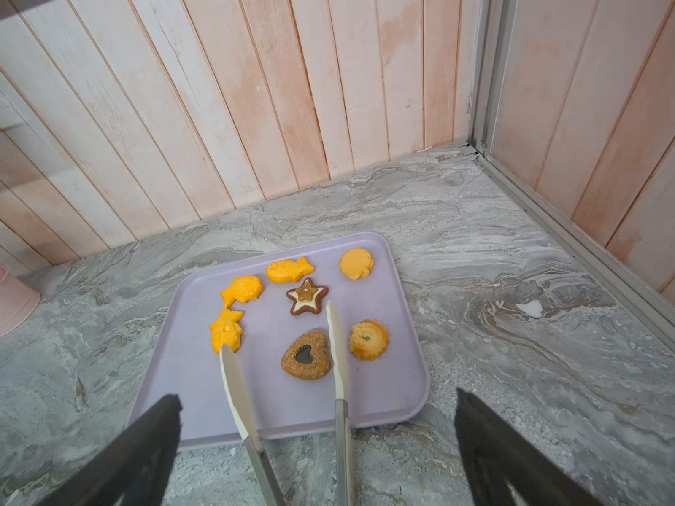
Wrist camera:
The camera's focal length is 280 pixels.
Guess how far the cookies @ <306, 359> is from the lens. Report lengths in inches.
Approx. 11.9 in.
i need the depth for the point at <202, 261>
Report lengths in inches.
Approx. 18.5 in.
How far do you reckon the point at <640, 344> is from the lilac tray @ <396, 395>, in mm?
Approx. 211 mm.
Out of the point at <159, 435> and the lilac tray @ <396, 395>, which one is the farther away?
The lilac tray @ <396, 395>.
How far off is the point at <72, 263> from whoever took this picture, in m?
Approx. 0.568 m.
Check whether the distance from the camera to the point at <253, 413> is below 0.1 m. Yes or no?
No.
